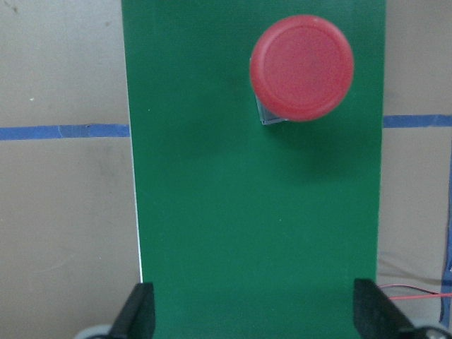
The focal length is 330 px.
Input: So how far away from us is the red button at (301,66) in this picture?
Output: I'd say 12.7 cm.
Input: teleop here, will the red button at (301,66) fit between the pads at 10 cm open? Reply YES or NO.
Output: YES
